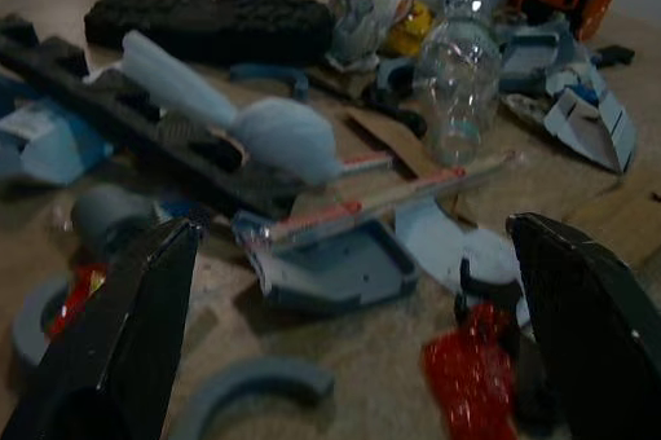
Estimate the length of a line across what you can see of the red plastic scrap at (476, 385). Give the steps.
Actual size ~ 3.2 cm
Edges: (431, 391), (513, 381)
Apparent size = sqrt((513 - 431)**2 + (391 - 381)**2) = 83 px
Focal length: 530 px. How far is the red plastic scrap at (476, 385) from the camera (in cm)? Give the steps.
Distance from the camera = focal length * actual size / apparent size = 530 * 3.2 / 83 = 20.4 cm
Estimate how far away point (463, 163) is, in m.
0.32
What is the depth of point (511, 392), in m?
0.20
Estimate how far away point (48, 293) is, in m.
0.20
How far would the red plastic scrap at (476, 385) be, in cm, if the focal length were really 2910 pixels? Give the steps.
Distance from the camera = focal length * actual size / apparent size = 2910 * 3.2 / 83 = 112.2 cm
